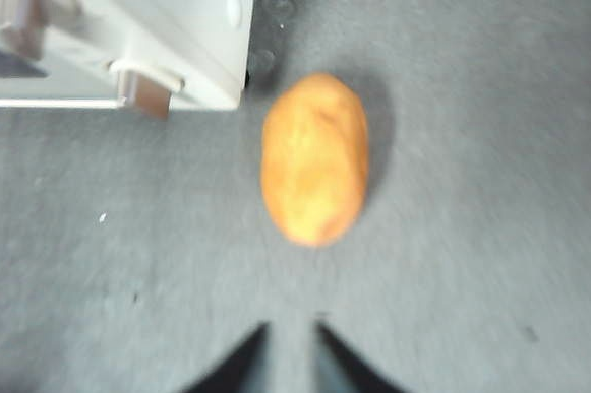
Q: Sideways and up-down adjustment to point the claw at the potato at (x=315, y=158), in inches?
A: Right by 0.4 in, then up by 1.1 in.
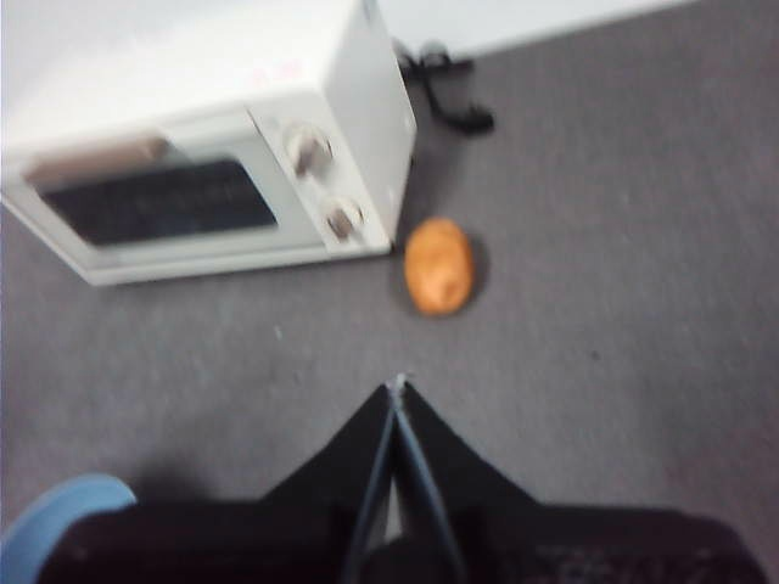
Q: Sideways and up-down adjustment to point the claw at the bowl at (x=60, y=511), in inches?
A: Left by 10.0 in, then down by 9.1 in.
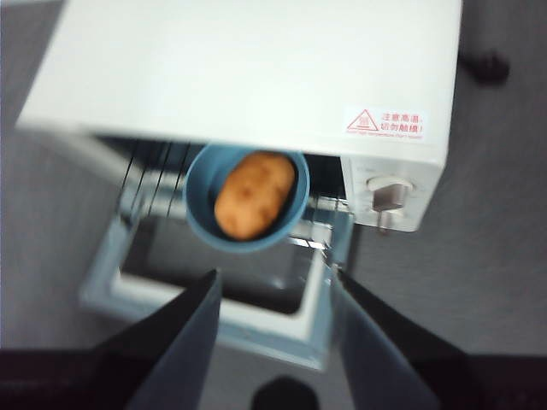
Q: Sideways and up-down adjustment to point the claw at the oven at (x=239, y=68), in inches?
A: Left by 1.2 in, then up by 2.4 in.
